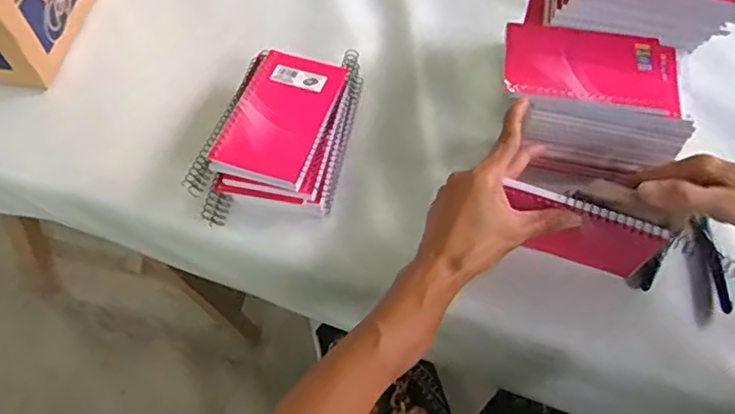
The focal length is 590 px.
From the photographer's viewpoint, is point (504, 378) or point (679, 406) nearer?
point (679, 406)

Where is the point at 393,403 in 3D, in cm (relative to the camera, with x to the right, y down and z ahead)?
(3.0, 22.6, 68.1)

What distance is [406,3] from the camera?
0.663 metres

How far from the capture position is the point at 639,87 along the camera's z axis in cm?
48.6

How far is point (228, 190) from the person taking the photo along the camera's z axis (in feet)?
1.692

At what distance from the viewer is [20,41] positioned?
0.536m

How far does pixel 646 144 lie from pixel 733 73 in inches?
7.70

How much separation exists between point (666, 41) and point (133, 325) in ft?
4.068

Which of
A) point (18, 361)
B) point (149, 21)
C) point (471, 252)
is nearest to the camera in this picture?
point (471, 252)

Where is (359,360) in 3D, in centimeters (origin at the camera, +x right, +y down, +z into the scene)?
(-0.5, 10.3, 39.6)

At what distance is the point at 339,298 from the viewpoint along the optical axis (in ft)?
1.712

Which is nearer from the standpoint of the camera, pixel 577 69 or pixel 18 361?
pixel 577 69

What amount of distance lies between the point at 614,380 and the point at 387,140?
11.39 inches

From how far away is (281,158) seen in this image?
19.73 inches

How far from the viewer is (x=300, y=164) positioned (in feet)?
1.657

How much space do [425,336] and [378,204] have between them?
0.161 meters

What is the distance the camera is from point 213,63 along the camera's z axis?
646mm

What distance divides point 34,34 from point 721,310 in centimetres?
65.1

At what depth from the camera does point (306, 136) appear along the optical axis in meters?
0.519

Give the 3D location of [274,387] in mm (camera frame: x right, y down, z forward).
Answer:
(-213, 411, 1348)

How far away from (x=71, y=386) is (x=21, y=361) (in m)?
0.114

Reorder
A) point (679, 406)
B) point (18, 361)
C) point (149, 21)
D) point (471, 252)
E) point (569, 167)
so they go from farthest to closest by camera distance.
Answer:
point (18, 361) > point (149, 21) > point (569, 167) > point (679, 406) > point (471, 252)

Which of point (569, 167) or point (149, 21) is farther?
point (149, 21)
